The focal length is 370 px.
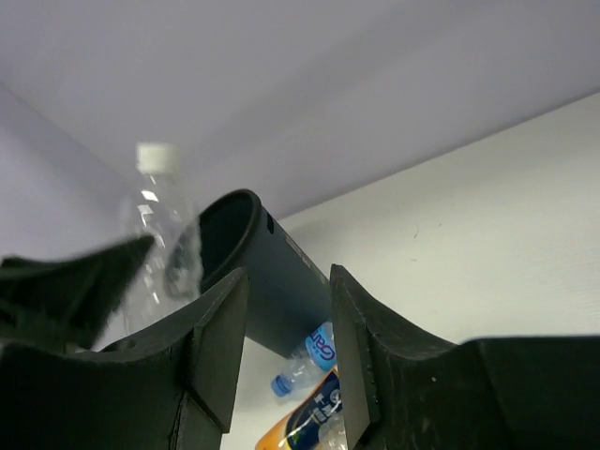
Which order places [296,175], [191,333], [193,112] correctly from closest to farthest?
[191,333], [193,112], [296,175]

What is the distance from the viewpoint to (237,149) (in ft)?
2.792

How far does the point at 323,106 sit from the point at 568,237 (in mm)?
463

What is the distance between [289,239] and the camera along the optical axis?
1.848 ft

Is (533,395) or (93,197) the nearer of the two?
(533,395)

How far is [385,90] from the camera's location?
0.669 m

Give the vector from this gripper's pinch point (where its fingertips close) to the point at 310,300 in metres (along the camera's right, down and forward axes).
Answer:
(0.019, 0.093, 0.422)

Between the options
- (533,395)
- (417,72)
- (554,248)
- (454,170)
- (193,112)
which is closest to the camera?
(533,395)

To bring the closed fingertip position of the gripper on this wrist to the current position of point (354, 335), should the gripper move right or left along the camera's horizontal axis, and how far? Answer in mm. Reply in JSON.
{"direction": "right", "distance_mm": 17}

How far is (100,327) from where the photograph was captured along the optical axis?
26.5 cm

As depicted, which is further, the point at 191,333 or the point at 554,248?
the point at 554,248

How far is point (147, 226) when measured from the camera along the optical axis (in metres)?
0.293

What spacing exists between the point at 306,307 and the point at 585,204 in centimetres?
40.9

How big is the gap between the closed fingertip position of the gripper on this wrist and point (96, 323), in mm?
190

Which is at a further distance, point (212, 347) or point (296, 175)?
point (296, 175)

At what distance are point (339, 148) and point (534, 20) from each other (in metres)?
0.387

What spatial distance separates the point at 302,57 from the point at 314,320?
45.5 centimetres

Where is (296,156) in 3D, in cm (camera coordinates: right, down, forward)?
(-1.1, -16.0, 82.8)

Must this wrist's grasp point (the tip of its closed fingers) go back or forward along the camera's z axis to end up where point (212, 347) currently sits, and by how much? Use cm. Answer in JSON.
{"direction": "back", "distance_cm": 6.1}

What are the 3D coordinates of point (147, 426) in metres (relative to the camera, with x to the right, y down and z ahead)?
(-0.025, 0.032, 0.059)

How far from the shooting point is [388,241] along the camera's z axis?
675 mm

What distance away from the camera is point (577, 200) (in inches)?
19.72

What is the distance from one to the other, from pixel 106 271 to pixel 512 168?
608mm

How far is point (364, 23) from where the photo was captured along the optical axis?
1.949 feet

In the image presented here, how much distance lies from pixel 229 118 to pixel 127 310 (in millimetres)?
583

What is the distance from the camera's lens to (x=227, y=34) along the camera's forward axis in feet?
2.146

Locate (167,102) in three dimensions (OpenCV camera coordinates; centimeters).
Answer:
(-28.9, -26.9, 79.3)
